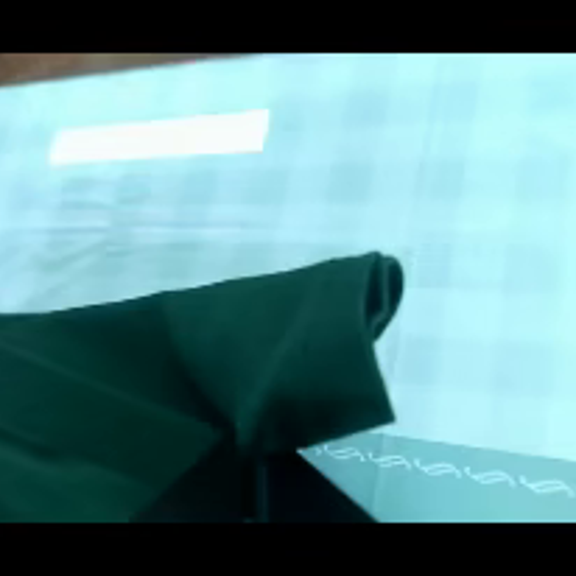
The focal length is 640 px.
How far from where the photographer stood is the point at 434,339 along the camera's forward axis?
505mm

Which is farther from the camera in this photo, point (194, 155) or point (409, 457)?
point (194, 155)

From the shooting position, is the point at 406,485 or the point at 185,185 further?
the point at 185,185

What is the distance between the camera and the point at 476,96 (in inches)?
22.86

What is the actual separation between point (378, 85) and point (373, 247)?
0.551ft

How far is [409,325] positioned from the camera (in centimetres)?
51.7

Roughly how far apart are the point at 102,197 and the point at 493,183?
391 millimetres

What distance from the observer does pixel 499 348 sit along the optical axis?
0.486m

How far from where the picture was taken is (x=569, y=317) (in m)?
0.476

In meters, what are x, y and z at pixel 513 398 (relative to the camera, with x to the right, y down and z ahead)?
(0.161, 0.079, 0.468)

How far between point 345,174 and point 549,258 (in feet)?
0.617

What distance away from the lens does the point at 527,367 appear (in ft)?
1.552

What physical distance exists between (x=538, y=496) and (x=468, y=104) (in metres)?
0.330

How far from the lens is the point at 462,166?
0.554 metres

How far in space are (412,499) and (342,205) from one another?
25.7 centimetres

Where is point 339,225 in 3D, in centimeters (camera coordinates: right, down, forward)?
(4.5, -5.5, 57.1)

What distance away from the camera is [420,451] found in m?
0.474

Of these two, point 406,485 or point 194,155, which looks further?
point 194,155

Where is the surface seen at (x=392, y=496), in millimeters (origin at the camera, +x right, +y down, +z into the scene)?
(77, 152, 467)

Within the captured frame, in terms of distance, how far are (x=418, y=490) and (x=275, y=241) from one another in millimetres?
249

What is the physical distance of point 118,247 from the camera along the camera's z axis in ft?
2.119
